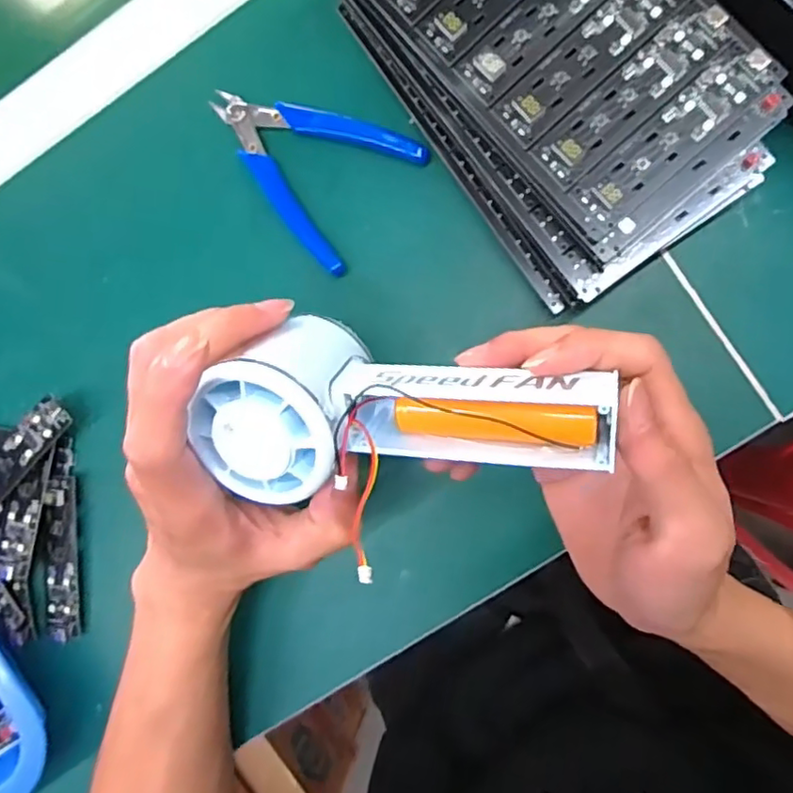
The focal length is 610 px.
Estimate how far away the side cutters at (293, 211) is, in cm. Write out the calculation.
Opposite edges: (210, 103), (429, 160)
Real size ≈ 12.3 cm
Size in the image = √((429 - 210)² + (160 - 103)²) = 226 px
Depth = focal length × real size / size in the image = 610 × 12.3 / 226 = 33.2 cm
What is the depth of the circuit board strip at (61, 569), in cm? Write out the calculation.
Opposite edges: (63, 477), (63, 643)
Real size ≈ 9.5 cm
Size in the image = 643 - 477 = 166 px
Depth = focal length × real size / size in the image = 610 × 9.5 / 166 = 34.9 cm
